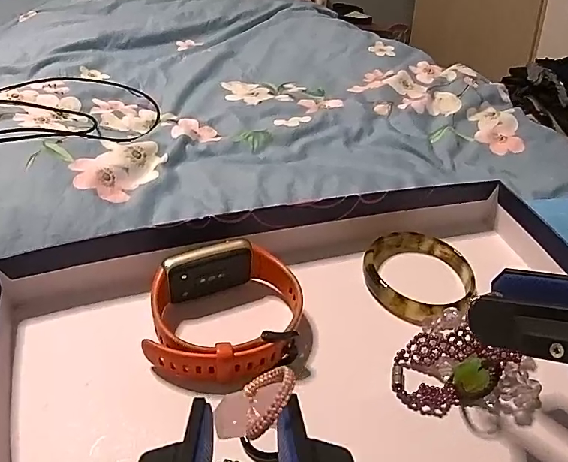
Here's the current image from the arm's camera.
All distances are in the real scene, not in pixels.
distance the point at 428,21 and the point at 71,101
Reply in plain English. They're about 225.1 centimeters apart.
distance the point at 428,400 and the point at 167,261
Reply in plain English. They're about 12.8 centimeters apart.
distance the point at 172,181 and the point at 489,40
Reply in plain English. They're about 200.1 centimeters apart.
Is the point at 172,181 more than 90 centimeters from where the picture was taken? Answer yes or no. No
